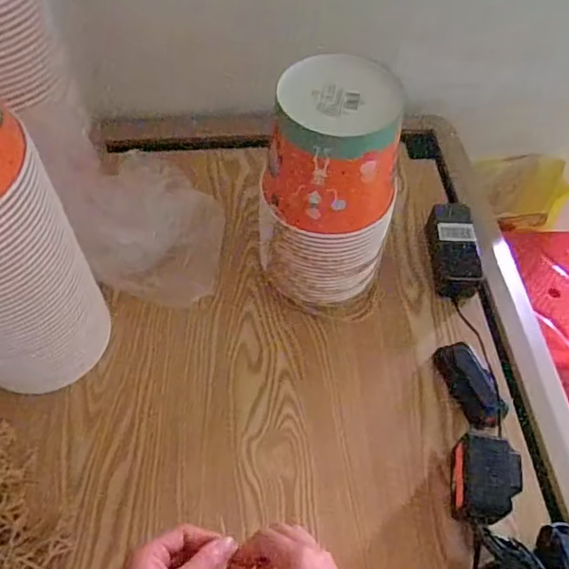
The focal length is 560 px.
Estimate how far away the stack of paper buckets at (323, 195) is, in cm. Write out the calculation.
Endpoints: (351, 54), (308, 304)
Actual size ~ 29.8 cm
Apparent size = sqrt((351 - 308)**2 + (304 - 54)**2) = 254 px
Depth = focal length * actual size / apparent size = 560 * 29.8 / 254 = 65.7 cm
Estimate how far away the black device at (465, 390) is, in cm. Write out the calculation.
Endpoints: (441, 346), (494, 427)
Actual size ~ 11.7 cm
Apparent size = sqrt((494 - 441)**2 + (427 - 346)**2) = 97 px
Depth = focal length * actual size / apparent size = 560 * 11.7 / 97 = 67.5 cm
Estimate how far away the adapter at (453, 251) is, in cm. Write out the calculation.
Endpoints: (445, 203), (462, 299)
Actual size ~ 13.4 cm
Apparent size = sqrt((462 - 445)**2 + (299 - 203)**2) = 97 px
Depth = focal length * actual size / apparent size = 560 * 13.4 / 97 = 77.4 cm
